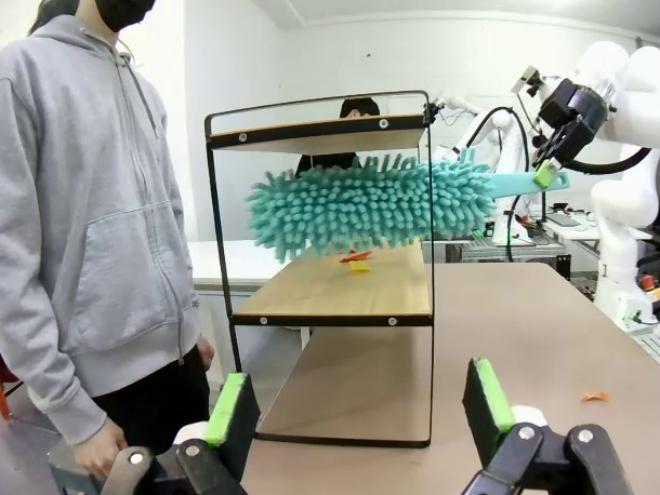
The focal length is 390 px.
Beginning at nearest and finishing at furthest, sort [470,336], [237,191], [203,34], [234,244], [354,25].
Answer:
1. [470,336]
2. [234,244]
3. [203,34]
4. [237,191]
5. [354,25]

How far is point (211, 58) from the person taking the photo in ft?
7.128

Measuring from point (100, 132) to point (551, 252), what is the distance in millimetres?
2049

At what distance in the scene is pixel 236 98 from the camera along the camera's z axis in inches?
101.73

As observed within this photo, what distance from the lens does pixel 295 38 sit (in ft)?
11.661

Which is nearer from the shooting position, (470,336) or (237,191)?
(470,336)

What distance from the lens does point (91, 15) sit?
1.545 feet

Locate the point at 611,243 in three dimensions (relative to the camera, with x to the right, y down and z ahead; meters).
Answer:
(0.728, -0.015, 0.833)

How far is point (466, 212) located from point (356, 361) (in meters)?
0.297

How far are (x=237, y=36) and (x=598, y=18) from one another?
356.2 centimetres

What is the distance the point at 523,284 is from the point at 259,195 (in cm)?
72.0

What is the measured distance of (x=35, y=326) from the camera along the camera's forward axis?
36.2 centimetres

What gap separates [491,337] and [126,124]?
69.7 cm

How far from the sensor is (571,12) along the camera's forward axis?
2.879m

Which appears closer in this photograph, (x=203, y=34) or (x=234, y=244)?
(x=234, y=244)

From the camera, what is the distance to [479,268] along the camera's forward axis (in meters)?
1.039

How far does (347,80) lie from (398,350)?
3451mm

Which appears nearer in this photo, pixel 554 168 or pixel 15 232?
pixel 15 232

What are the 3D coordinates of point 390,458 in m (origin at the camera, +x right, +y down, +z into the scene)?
(0.064, 0.222, 0.369)

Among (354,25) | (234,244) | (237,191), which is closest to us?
(234,244)

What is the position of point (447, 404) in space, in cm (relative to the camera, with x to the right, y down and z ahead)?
(14.8, 19.7, 45.3)

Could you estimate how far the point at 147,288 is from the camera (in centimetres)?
54.9

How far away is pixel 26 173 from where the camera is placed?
0.361 metres
